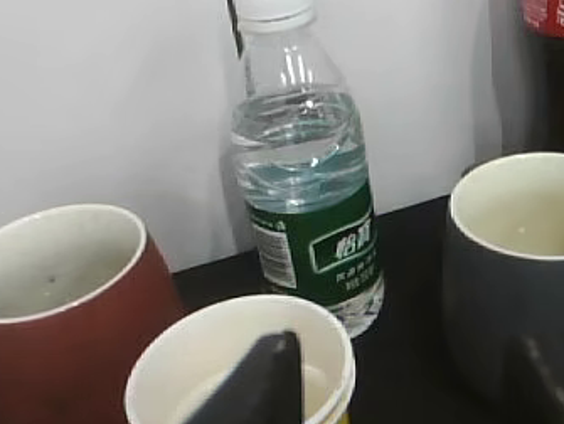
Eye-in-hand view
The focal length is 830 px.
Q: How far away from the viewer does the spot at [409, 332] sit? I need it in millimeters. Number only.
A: 385
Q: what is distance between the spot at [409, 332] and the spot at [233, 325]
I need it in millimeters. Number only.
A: 122
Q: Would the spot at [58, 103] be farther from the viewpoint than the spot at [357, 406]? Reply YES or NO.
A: YES
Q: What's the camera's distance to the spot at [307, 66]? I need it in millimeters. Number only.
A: 340
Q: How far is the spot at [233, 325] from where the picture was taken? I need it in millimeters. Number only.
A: 290
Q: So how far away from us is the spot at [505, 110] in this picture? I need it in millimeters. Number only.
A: 469
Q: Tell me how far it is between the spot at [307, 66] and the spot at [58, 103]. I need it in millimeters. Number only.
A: 133
